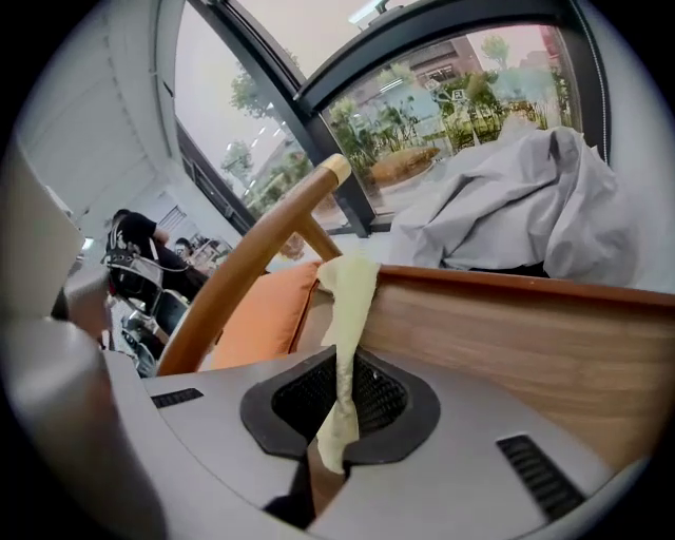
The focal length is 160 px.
Now determine: the surface at (343, 308) or the surface at (240, 346), which is farther from the camera?
surface at (240, 346)
I want to know how far the surface at (203, 292) is from the camera. Measure in cm. A rough figure will do. Just the number.
8
What is the true 3D distance from the surface at (344, 360) to the surface at (420, 234) in cm? A rough figure will do. Just the number.
39
Distance of the surface at (420, 234) from the lens in cm? A rough figure will do. Just the number.
39
Answer this for the image: the surface at (445, 270) closer to the camera than the surface at (353, 392)?
No.
